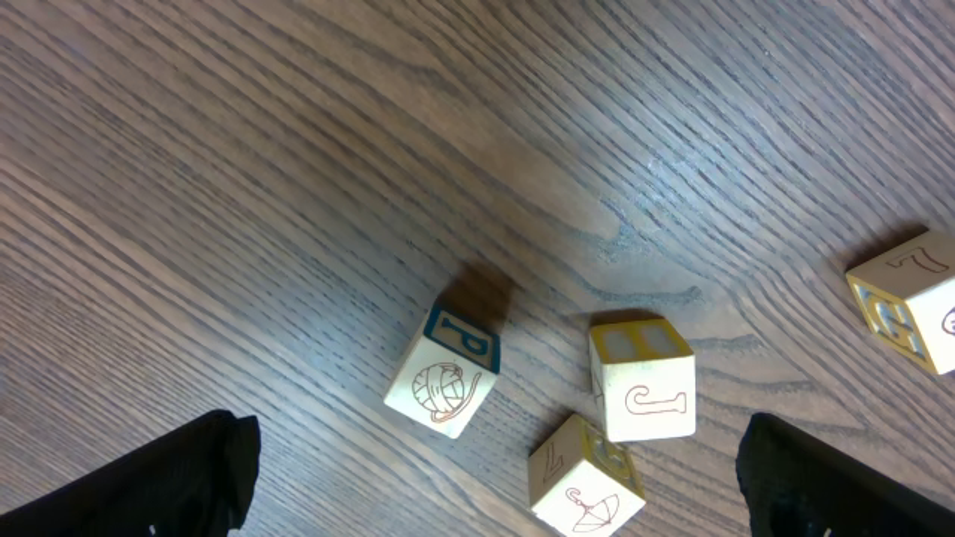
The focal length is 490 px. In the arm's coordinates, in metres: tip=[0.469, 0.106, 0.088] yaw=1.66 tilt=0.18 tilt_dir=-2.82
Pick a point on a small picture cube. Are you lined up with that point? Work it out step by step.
Small picture cube: pixel (449, 370)
Spot straight below the gripper: (487, 290)
Offset right in the picture ≈ -0.012 m
Offset up in the picture ≈ -0.019 m
Picture right, in the arm's axes = (cos(yaw), sin(yaw)) = (cos(1.66), sin(1.66)) = (-0.089, 0.996)
Picture up, in the arm's axes = (-sin(yaw), cos(yaw)) = (-0.996, -0.089)
Move = offset right × picture right + offset up × picture up = -0.012 × (-0.089, 0.996) + (-0.019) × (-0.996, -0.089) = (0.020, -0.010) m
Goal = tip + move = (0.469, 0.106) + (0.020, -0.010) = (0.489, 0.096) m
Distance to move = √(0.020² + (-0.010)²) = 0.022 m
Lined up (within 0.02 m)? 0.022 ≥ 0.02, so no
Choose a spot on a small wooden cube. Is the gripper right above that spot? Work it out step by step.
Small wooden cube: pixel (642, 355)
Spot straight below the gripper: (487, 290)
Offset right in the picture ≈ 0.052 m
Offset up in the picture ≈ -0.013 m
Picture right, in the arm's axes = (cos(yaw), sin(yaw)) = (cos(1.66), sin(1.66)) = (-0.089, 0.996)
Picture up, in the arm's axes = (-sin(yaw), cos(yaw)) = (-0.996, -0.089)
Move = offset right × picture right + offset up × picture up = 0.052 × (-0.089, 0.996) + (-0.013) × (-0.996, -0.089) = (0.008, 0.053) m
Goal = tip + move = (0.469, 0.106) + (0.008, 0.053) = (0.477, 0.159) m
Distance to move = √(0.008² + 0.053²) = 0.054 m
Lined up (within 0.02 m)? 0.054 ≥ 0.02, so no
